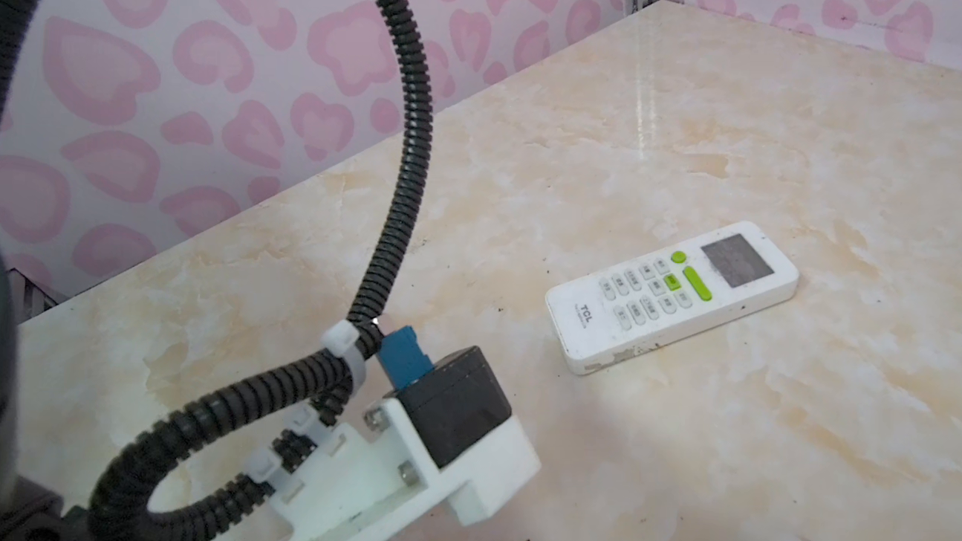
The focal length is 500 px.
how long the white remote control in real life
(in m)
0.139 m

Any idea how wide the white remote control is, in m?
0.055 m

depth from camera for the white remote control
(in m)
0.288 m

